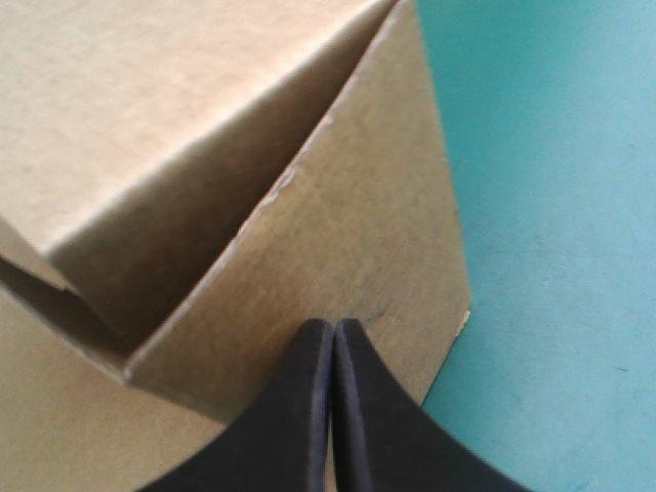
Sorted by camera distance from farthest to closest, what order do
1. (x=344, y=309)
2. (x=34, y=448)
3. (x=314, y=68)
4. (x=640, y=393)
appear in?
1. (x=34, y=448)
2. (x=640, y=393)
3. (x=344, y=309)
4. (x=314, y=68)

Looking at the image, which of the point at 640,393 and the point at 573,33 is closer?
the point at 640,393

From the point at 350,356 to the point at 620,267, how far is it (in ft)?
0.641

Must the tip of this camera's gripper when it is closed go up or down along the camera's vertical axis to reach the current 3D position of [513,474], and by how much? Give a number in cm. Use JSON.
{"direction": "down", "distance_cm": 7.3}

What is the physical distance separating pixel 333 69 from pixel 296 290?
0.047 meters

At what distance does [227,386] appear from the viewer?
10.4 cm

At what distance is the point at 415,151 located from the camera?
131mm

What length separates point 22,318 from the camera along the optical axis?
0.361 metres

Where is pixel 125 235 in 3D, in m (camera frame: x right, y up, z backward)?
(-0.033, -0.002, -0.082)

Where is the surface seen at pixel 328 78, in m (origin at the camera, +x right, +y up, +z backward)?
(0.000, 0.028, -0.099)

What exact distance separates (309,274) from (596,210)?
20.2cm

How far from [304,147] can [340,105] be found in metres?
0.011

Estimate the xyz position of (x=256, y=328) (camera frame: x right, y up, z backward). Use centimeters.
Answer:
(-1.4, -2.2, -10.4)

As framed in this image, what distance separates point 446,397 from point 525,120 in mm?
166

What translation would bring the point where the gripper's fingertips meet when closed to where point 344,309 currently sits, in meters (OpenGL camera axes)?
(0.003, 0.009, -0.011)

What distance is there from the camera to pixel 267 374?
113 millimetres

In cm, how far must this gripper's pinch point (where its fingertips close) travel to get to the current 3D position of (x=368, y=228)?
3.2

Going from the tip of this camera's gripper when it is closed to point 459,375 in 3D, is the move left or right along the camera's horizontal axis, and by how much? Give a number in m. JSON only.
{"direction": "right", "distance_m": 0.061}

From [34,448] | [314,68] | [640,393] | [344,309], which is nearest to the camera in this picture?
[314,68]

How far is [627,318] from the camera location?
228 millimetres

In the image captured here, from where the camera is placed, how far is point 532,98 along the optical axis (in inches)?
11.98

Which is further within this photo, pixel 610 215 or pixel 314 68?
pixel 610 215

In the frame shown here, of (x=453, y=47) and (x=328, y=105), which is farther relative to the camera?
(x=453, y=47)

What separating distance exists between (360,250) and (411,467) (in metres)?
0.068

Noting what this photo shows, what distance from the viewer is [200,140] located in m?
0.085

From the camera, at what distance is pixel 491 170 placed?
11.40 inches

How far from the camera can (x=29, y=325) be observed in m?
0.354
